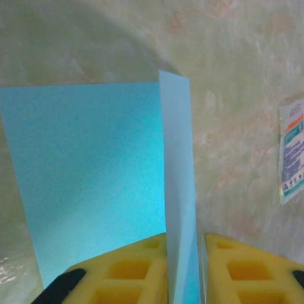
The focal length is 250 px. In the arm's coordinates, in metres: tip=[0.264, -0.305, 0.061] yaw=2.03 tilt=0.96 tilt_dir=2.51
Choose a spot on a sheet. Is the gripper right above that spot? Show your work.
Sheet: at (90, 171)
Going straight down, the gripper lands at: (118, 204)
Gap right in the image ≈ -0.013 m
Gap up in the image ≈ 0.019 m
Image right, in the arm's axes = (cos(yaw), sin(yaw)) = (cos(2.03), sin(2.03)) = (-0.443, 0.896)
Image up, in the arm's axes = (-sin(yaw), cos(yaw)) = (-0.896, -0.443)
Move = gap right × image right + gap up × image up = -0.013 × (-0.443, 0.896) + 0.019 × (-0.896, -0.443) = (-0.011, -0.020) m
Target = tip + move = (0.264, -0.305) + (-0.011, -0.020) = (0.253, -0.325) m
Distance to move = √((-0.011)² + (-0.020)²) = 0.023 m
Lined up (within 0.02 m)? 0.023 ≥ 0.02, so no
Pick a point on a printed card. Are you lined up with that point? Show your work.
Printed card: at (296, 149)
Going straight down, the gripper lands at: (118, 204)
Gap right in the image ≈ 0.266 m
Gap up in the image ≈ 0.007 m
Image right, in the arm's axes = (cos(yaw), sin(yaw)) = (cos(2.03), sin(2.03)) = (-0.443, 0.896)
Image up, in the arm's axes = (-sin(yaw), cos(yaw)) = (-0.896, -0.443)
Move = gap right × image right + gap up × image up = 0.266 × (-0.443, 0.896) + 0.007 × (-0.896, -0.443) = (-0.124, 0.235) m
Target = tip + move = (0.264, -0.305) + (-0.124, 0.235) = (0.140, -0.070) m
Distance to move = √((-0.124)² + 0.235²) = 0.266 m
Lined up (within 0.02 m)? 0.266 ≥ 0.02, so no
